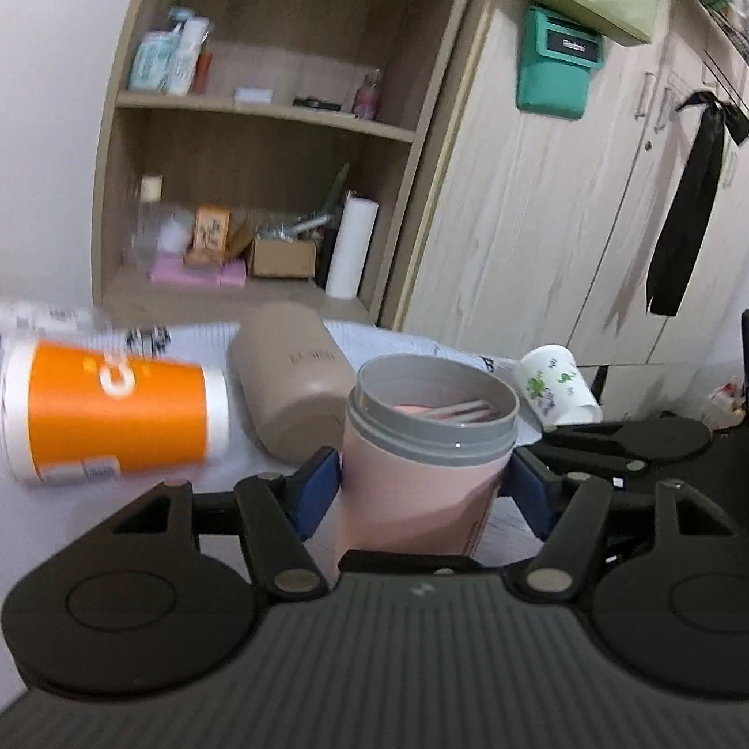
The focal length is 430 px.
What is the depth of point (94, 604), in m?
0.043
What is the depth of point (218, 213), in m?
0.712
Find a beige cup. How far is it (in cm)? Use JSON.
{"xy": [294, 381], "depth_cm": 23.7}
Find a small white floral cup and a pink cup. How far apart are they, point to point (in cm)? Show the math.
Small white floral cup: at (556, 384), depth ≈ 37.8 cm
Pink cup: at (415, 490), depth ≈ 12.0 cm
Offset in the image plane ≈ 12.7 cm
Depth offset = 37.8 - 12.0 = 25.8 cm
Straight-line distance = sqrt(offset in the image plane^2 + depth offset^2) = sqrt(12.7^2 + 25.8^2) = 28.8 cm
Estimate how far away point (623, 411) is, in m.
1.155
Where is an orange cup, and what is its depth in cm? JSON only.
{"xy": [110, 415], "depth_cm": 17.7}
